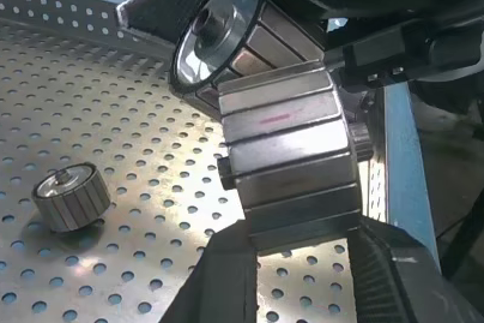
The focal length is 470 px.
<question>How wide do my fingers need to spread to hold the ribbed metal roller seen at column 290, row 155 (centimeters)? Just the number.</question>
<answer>3</answer>
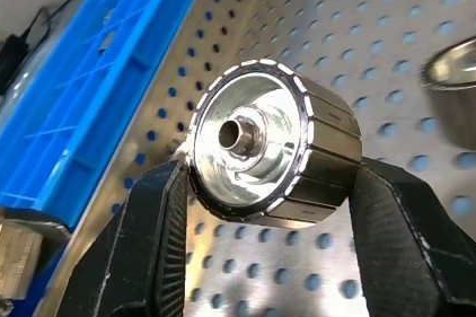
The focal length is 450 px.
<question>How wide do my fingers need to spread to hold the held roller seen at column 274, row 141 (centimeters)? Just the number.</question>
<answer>4</answer>
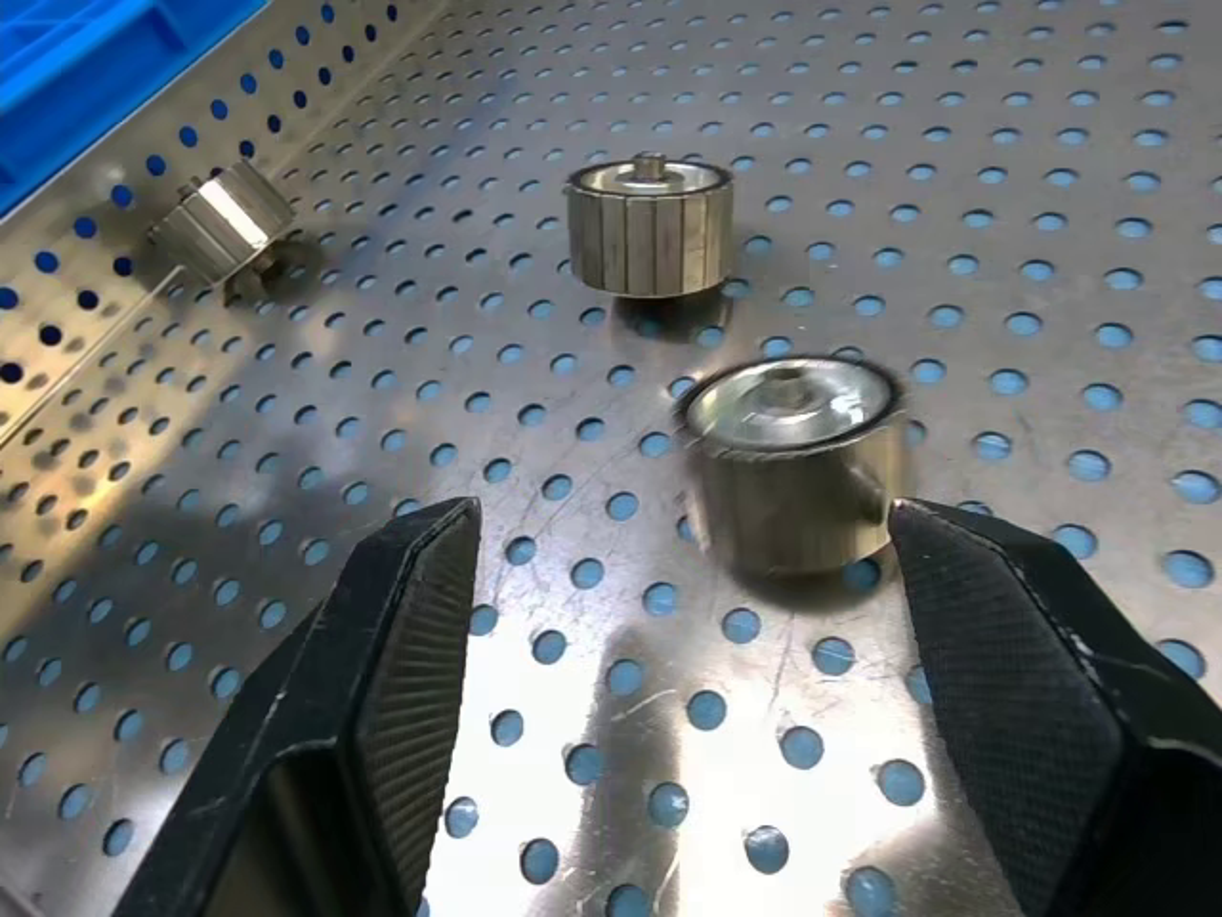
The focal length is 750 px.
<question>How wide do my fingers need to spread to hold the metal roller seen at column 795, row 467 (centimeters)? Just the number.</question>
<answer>4</answer>
